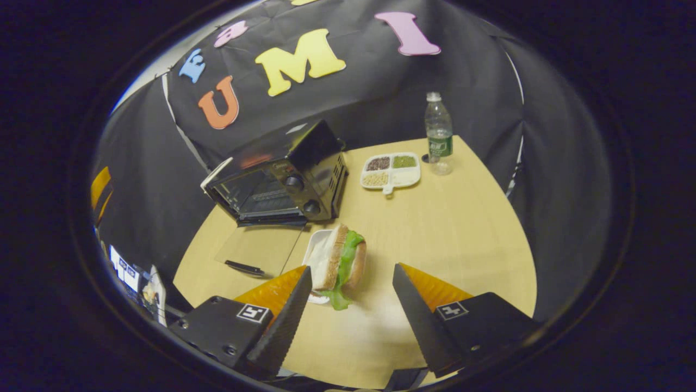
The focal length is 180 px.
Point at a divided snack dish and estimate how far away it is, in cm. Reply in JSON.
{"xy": [392, 177], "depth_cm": 42.8}
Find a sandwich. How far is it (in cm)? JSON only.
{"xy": [346, 253], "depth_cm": 18.9}
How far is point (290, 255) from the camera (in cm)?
35.6
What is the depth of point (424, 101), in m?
0.49
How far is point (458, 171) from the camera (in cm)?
38.3
